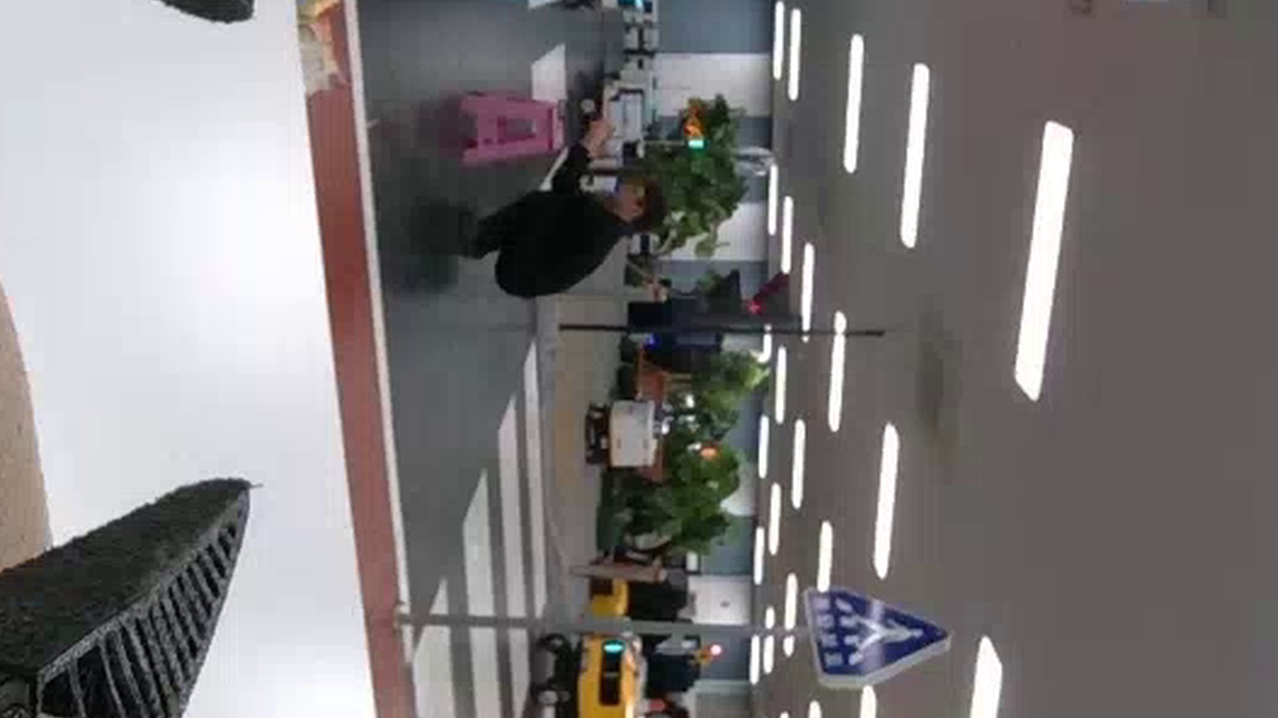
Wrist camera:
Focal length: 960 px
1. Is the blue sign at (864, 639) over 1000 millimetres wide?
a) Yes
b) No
b)
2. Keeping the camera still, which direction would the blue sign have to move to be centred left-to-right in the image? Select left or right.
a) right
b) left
b)
